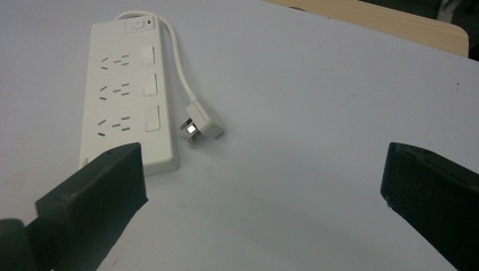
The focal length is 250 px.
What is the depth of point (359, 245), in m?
0.209
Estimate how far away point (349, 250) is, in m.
0.208
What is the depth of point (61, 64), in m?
0.313
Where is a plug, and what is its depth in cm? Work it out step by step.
Position in the image: (203, 123)
Edge pixels: (187, 106), (208, 137)
Span in pixels = sqrt((208 - 187)^2 + (137 - 106)^2) = 37 px
True span: about 3.7 cm
Depth = focal length * true span / span in pixels = 250 * 3.7 / 37 = 25.0 cm
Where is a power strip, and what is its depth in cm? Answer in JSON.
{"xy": [127, 111], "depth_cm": 24.8}
